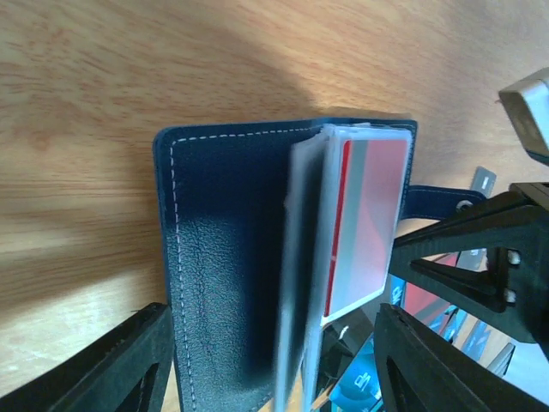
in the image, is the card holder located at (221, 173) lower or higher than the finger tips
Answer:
higher
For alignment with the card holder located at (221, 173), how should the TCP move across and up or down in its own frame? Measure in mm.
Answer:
17 mm left / 34 mm up
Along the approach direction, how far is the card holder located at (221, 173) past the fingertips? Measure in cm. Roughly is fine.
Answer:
3 cm
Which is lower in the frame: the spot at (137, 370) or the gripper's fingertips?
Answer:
the spot at (137, 370)
